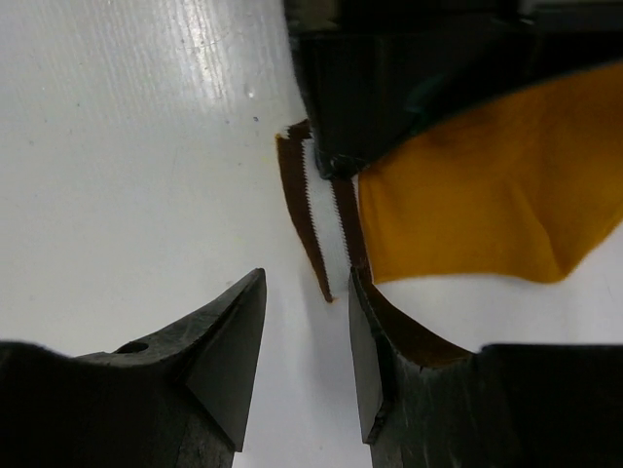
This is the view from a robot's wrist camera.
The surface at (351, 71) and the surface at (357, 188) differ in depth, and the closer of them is the surface at (351, 71).
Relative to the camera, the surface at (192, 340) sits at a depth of 8 cm.
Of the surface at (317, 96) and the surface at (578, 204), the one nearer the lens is the surface at (317, 96).
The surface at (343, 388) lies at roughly 21 cm from the camera.
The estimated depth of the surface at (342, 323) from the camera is 20 cm.
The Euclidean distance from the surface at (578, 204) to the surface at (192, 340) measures 17 cm.
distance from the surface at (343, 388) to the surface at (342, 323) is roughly 4 cm
